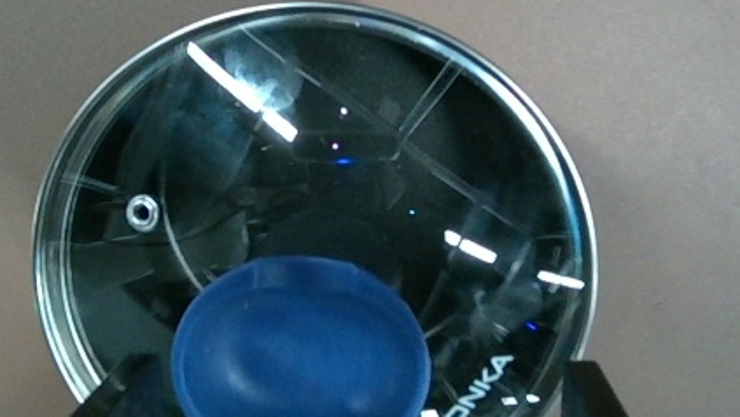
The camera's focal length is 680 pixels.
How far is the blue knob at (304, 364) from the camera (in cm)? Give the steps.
Physical size ≈ 6.0 cm
Edges: (170, 359), (430, 369)
Size in pixels = √((430 − 170)² + (369 − 359)²) = 260 px
Distance = focal length × physical size / size in pixels = 680 × 6.0 / 260 = 15.7 cm
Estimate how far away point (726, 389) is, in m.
0.309
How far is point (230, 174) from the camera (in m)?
0.228
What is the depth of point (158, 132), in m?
0.208
